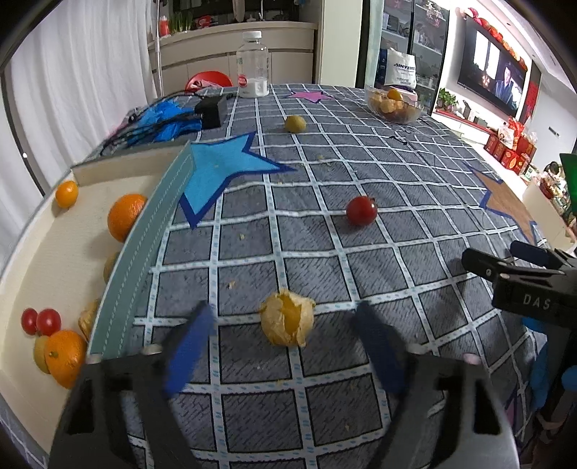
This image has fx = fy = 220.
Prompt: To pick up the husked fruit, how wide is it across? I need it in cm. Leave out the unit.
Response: 2.5

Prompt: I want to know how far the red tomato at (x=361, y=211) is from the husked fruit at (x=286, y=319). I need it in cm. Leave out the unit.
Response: 9.5

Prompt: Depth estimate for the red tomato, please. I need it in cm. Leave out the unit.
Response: 14.9

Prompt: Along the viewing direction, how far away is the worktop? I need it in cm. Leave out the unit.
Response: 14.6

